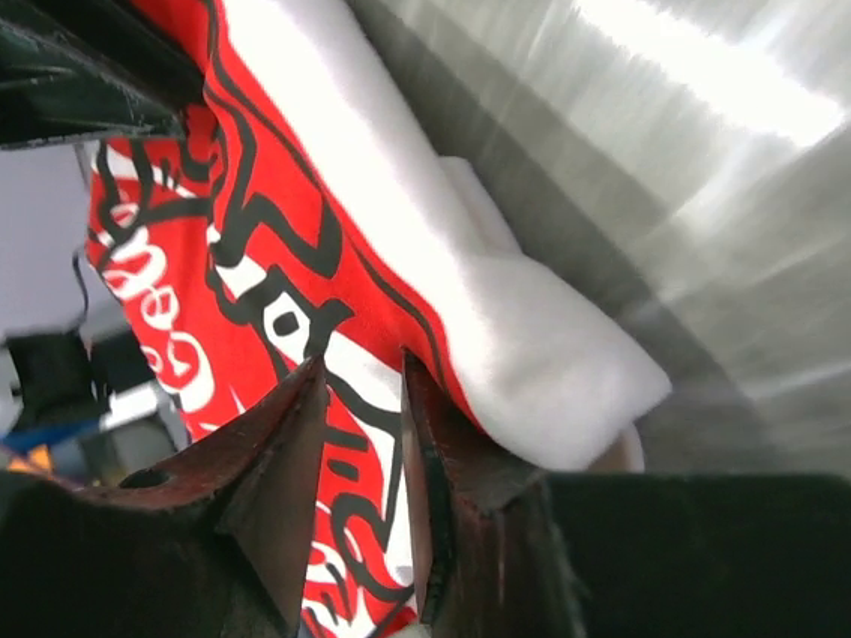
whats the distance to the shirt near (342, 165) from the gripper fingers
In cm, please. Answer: 5.7 cm
